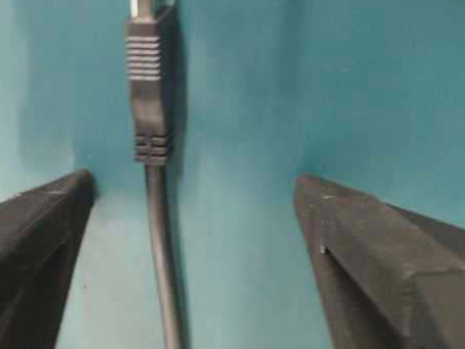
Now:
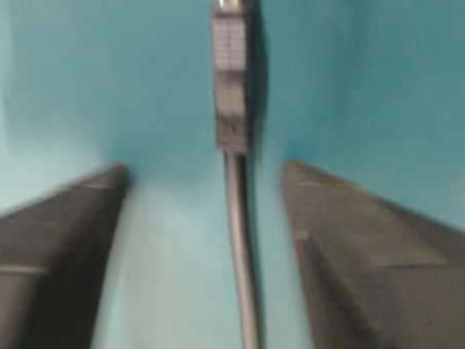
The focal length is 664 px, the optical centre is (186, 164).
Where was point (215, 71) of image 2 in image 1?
[131, 82]
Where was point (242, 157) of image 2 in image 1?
[161, 167]
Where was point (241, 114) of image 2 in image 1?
[158, 125]
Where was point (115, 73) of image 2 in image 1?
[41, 79]
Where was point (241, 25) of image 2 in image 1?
[154, 35]
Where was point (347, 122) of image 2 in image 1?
[266, 138]
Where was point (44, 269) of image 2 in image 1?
on the gripper
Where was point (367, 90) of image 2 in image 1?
[285, 107]
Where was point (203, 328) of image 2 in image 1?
[125, 339]
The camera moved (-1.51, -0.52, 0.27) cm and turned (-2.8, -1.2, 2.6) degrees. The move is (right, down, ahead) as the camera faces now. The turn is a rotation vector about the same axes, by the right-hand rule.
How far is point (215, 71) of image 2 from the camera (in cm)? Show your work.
In image 1: (131, 82)
Lens distortion: small
Without the rotation = (131, 82) rotated by (2.8, 1.2, -2.6) degrees = (140, 51)
Disparity in x = 140 − 215 = -75 px
Pixels from centre = 140 − 186 = -46 px
Depth = (focal length × move right − pixels from centre × move ahead) / disparity = (664 × (-1.51) − (-46) × 0.27) / (-75) = (-1002.64 − (-12.42)) / (-75) = -990.22 / (-75) = 13.2 cm
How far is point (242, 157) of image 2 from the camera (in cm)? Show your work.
In image 1: (161, 167)
Lens distortion: small
Without the rotation = (161, 167) rotated by (2.8, 1.2, -2.6) degrees = (174, 135)
Disparity in x = 174 − 242 = -68 px
Pixels from centre = 174 − 186 = -12 px
Depth = (focal length × move right − pixels from centre × move ahead) / disparity = (664 × (-1.51) − (-12) × 0.27) / (-68) = (-1002.64 − (-3.24)) / (-68) = -999.4 / (-68) = 14.7 cm
